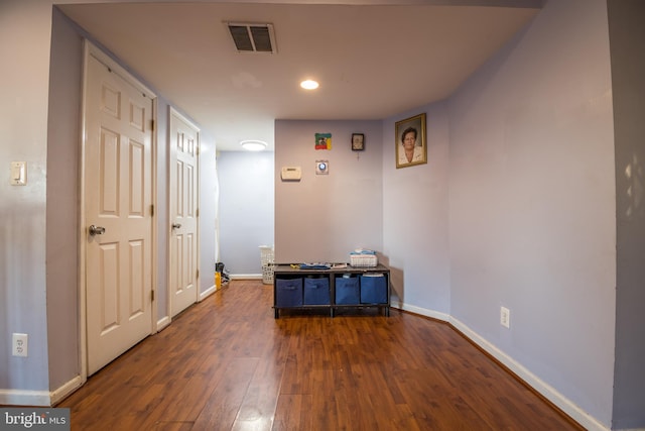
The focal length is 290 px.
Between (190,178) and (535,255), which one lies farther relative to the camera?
(190,178)

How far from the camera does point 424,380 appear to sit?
179 cm

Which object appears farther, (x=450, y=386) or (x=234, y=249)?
(x=234, y=249)

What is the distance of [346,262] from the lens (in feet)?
11.2

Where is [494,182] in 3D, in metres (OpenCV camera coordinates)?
(1.23, -0.24, 2.09)

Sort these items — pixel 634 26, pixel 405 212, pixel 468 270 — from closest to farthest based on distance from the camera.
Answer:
pixel 634 26
pixel 468 270
pixel 405 212

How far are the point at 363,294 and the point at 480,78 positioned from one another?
2159 mm

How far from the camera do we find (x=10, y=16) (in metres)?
1.57

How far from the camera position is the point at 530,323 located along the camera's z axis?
1739 millimetres

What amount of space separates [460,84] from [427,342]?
2.19 m

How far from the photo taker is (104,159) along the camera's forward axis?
192 cm

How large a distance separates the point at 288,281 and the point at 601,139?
98.7 inches

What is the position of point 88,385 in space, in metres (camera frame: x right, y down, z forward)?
(-1.39, 1.01, 1.73)

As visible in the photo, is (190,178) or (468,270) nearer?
(468,270)

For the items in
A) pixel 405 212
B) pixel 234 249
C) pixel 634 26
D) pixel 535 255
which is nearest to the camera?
pixel 634 26

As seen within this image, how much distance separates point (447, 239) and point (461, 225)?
25 centimetres

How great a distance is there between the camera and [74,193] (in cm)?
171

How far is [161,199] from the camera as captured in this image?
2.65 meters

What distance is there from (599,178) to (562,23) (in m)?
0.84

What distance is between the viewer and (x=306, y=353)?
2141mm

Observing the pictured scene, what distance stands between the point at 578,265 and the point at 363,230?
215cm

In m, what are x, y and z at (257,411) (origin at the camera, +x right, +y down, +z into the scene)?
(-0.33, 1.00, 1.50)

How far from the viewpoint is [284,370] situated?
1894 mm
